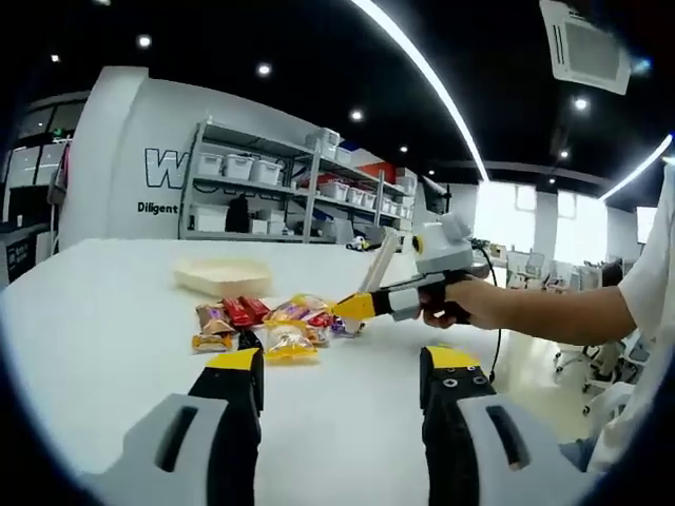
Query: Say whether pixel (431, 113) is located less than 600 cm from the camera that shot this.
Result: Yep
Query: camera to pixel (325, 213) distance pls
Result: 335.6 cm
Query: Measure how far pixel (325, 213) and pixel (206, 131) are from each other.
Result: 209.1 cm
